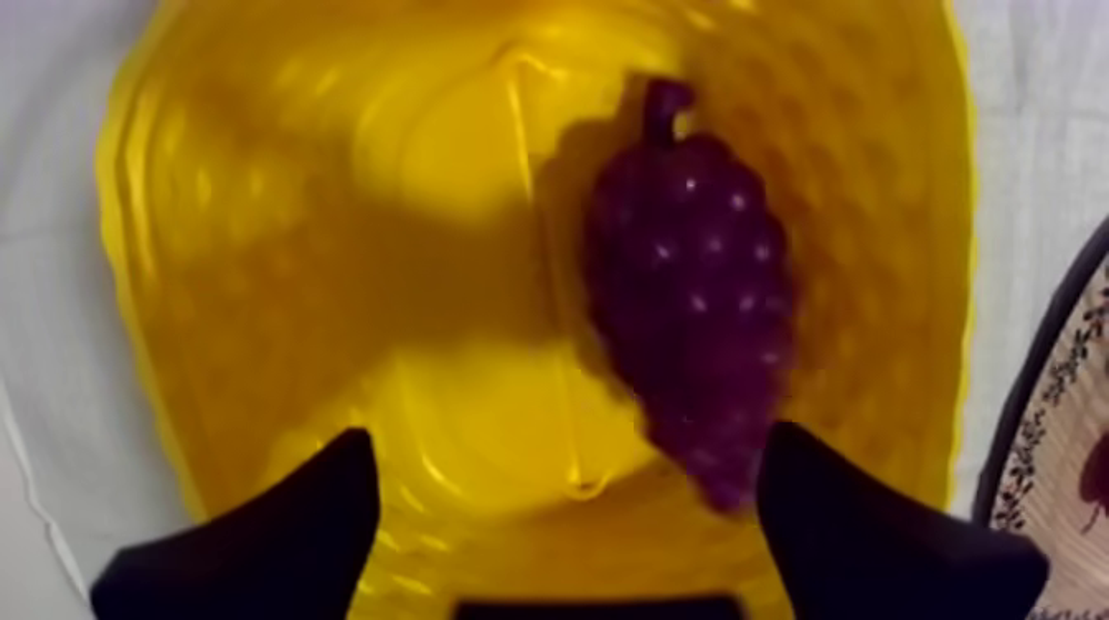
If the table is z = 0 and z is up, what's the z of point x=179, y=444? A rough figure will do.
It's 12 centimeters up.
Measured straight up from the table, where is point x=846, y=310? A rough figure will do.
Its height is 7 centimeters.
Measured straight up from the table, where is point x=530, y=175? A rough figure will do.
Its height is 0 centimeters.
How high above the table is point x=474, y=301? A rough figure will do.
Its height is 0 centimeters.
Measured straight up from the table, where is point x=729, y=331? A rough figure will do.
Its height is 6 centimeters.
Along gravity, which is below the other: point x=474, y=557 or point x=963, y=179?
It's point x=474, y=557.
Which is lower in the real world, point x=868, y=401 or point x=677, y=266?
Point x=677, y=266 is lower.
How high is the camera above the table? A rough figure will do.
The camera is at 23 centimeters.
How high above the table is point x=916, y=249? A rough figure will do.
Its height is 10 centimeters.
